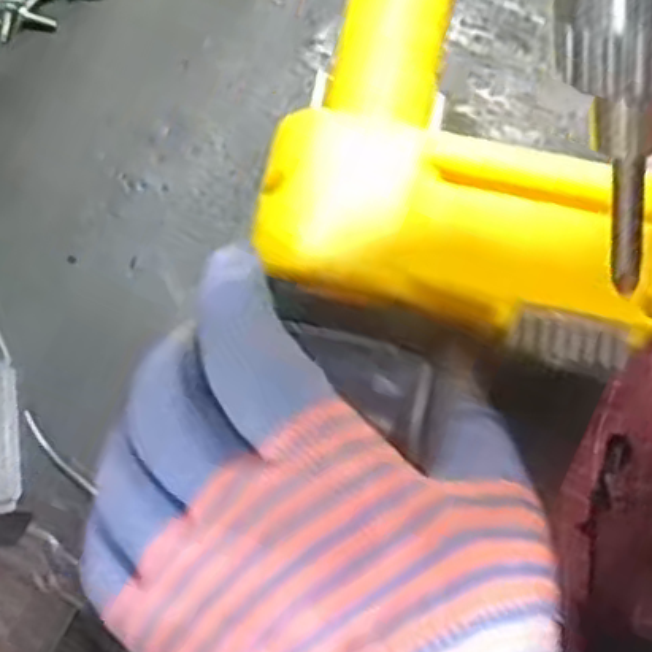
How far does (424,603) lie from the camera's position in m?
0.203

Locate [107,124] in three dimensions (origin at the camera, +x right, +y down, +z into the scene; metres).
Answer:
(-0.076, -0.070, 0.313)

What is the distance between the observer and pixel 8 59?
322mm

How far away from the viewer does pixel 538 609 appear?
8.45 inches

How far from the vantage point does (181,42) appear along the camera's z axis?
327 millimetres

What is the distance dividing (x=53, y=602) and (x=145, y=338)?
8.2 centimetres

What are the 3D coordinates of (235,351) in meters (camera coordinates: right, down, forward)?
(-0.022, 0.006, 0.226)

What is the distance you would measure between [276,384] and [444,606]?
0.062 meters

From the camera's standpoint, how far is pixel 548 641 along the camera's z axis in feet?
0.701

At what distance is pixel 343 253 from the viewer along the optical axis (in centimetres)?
24.5

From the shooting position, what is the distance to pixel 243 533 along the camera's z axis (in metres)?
0.211

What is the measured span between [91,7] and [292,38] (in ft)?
0.247

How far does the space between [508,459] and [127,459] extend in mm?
96

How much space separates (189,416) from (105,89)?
14.9 centimetres

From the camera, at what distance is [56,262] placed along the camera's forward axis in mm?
296

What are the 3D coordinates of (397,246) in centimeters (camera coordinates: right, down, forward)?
(1.9, -2.2, 24.6)

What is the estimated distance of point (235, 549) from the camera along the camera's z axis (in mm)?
211
